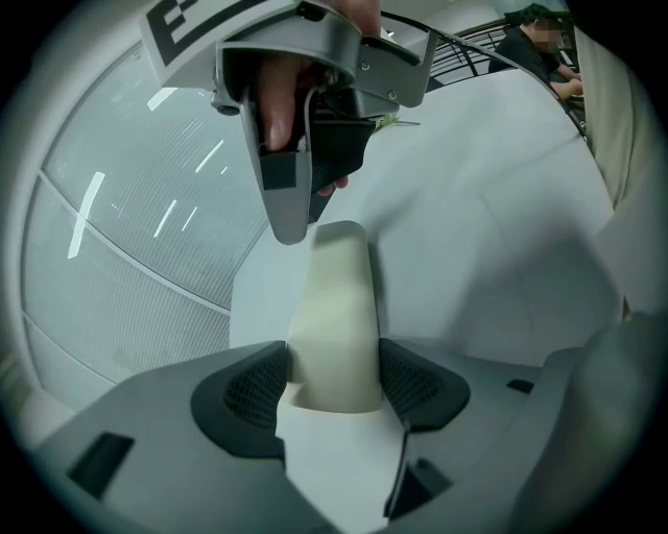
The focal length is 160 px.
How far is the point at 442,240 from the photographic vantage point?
0.123m

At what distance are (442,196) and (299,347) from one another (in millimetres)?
193

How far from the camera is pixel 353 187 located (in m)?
0.305

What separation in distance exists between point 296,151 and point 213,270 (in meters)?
0.945

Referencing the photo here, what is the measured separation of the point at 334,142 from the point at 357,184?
0.727ft

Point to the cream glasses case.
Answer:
(336,292)

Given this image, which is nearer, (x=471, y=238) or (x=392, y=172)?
(x=471, y=238)

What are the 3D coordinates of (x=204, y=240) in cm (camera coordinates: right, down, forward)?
(-68.3, -13.4, 69.6)

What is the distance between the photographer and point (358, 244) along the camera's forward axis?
0.128m

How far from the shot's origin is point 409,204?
17.1 centimetres

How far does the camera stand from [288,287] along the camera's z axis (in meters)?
0.277

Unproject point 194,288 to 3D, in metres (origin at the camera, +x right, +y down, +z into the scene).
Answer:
(-0.771, 0.126, 0.711)

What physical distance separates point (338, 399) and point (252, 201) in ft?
3.114

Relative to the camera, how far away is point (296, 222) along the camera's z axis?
0.332ft

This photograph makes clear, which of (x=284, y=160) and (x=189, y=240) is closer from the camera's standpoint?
(x=284, y=160)

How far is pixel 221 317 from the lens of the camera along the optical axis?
82.3cm

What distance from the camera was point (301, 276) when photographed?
0.863 ft

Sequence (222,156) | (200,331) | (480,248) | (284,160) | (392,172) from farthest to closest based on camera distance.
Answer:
(200,331), (222,156), (392,172), (480,248), (284,160)
